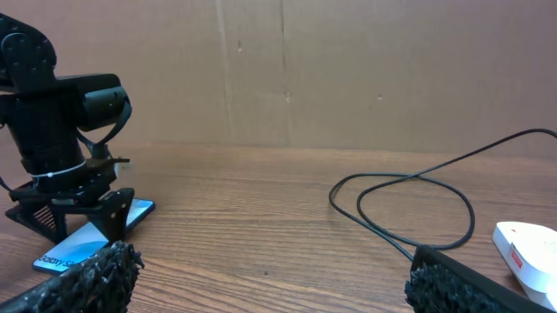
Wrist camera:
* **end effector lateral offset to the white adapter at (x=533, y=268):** 9.0 in right.
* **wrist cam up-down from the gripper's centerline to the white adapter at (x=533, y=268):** 4.9 in down.
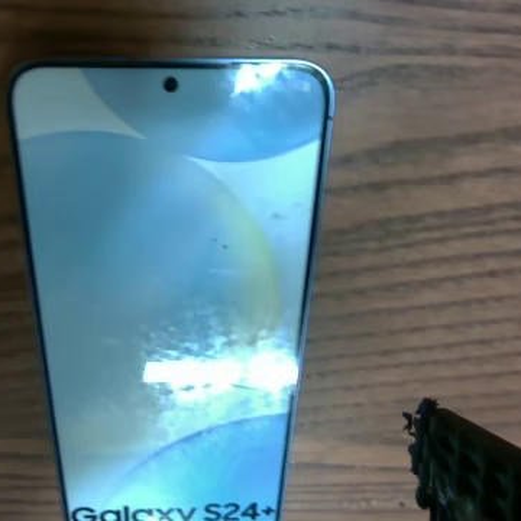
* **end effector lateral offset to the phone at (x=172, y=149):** 0.2 in left.
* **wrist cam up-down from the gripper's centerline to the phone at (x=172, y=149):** 1.8 in up.
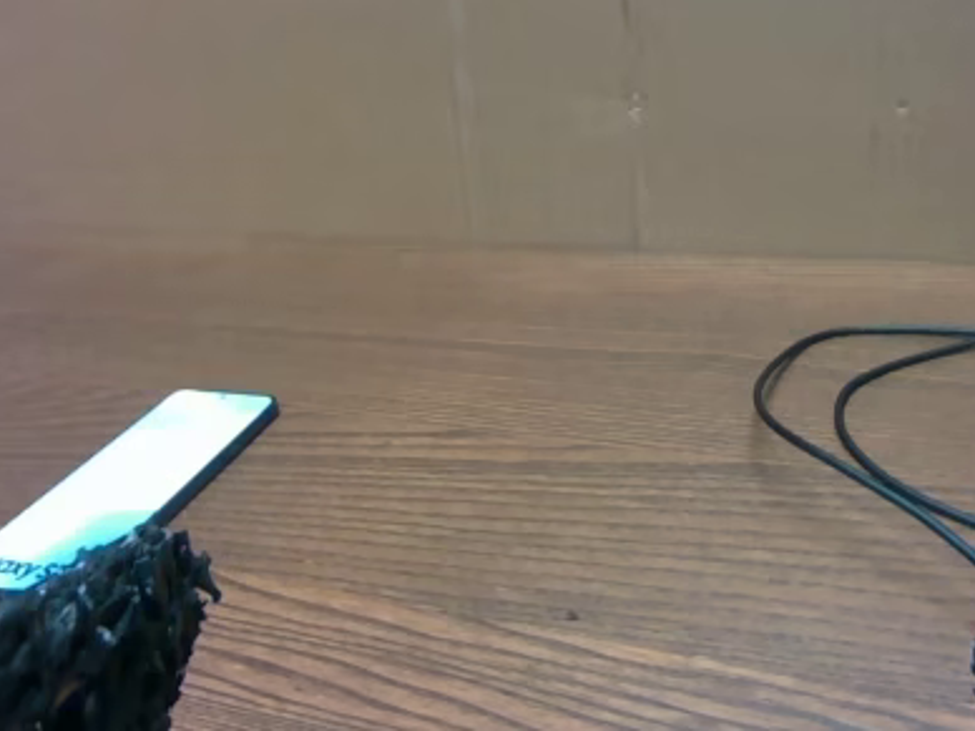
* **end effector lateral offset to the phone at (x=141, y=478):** 9.4 in left.
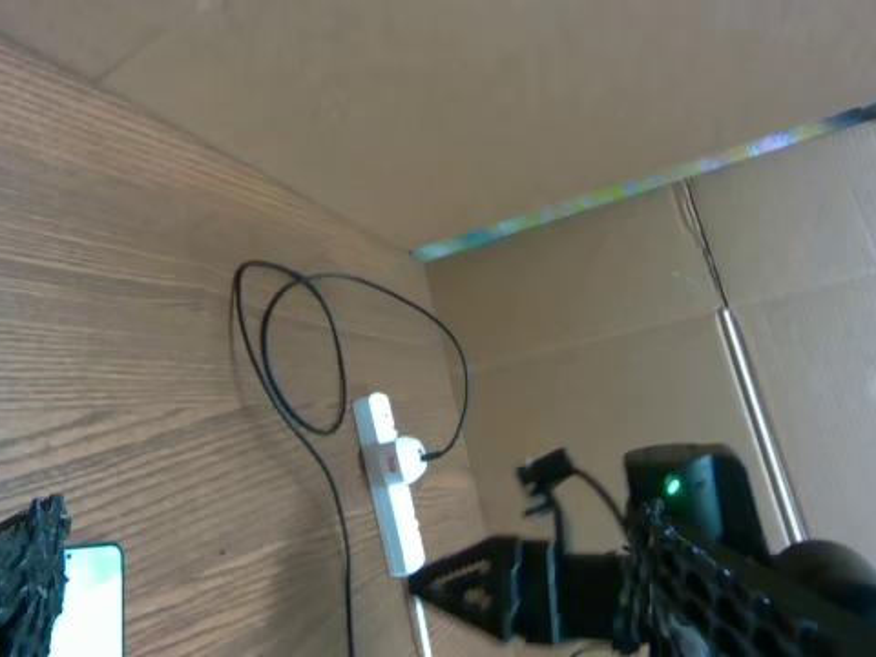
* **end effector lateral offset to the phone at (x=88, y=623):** 5.7 in left.
